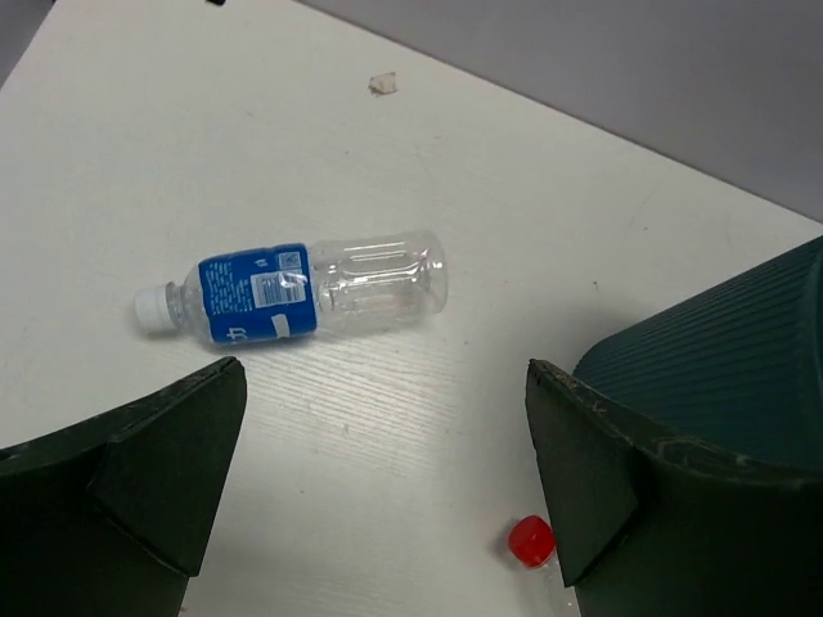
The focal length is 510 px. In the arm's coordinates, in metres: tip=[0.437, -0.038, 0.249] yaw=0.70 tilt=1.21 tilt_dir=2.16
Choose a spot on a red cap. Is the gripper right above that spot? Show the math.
Red cap: pixel (531, 541)
Going straight down, the gripper lands at: (305, 431)
Gap right in the image: about 0.150 m
Gap up in the image: about -0.073 m
Image right, in the arm's axes = (cos(yaw), sin(yaw)) = (cos(0.70), sin(0.70)) = (0.765, 0.644)
Image up, in the arm's axes = (-sin(yaw), cos(yaw)) = (-0.644, 0.765)
Move = gap right * image right + gap up * image up = 0.150 * (0.765, 0.644) + (-0.073) * (-0.644, 0.765) = (0.162, 0.041) m
Target = tip + move = (0.437, -0.038) + (0.162, 0.041) = (0.599, 0.003) m
Length of the move = sqrt(0.162^2 + 0.041^2) = 0.167 m
Lined up (within 0.02 m)? 0.167 >= 0.02, so no
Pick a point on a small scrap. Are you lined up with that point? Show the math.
Small scrap: pixel (382, 82)
Going straight down, the gripper lands at: (305, 431)
Gap right in the image: about 0.048 m
Gap up in the image: about 0.309 m
Image right, in the arm's axes = (cos(yaw), sin(yaw)) = (cos(0.70), sin(0.70)) = (0.765, 0.644)
Image up, in the arm's axes = (-sin(yaw), cos(yaw)) = (-0.644, 0.765)
Move = gap right * image right + gap up * image up = 0.048 * (0.765, 0.644) + 0.309 * (-0.644, 0.765) = (-0.162, 0.267) m
Target = tip + move = (0.437, -0.038) + (-0.162, 0.267) = (0.275, 0.229) m
Length of the move = sqrt((-0.162)^2 + 0.267^2) = 0.312 m
Lined up (within 0.02 m)? 0.312 >= 0.02, so no
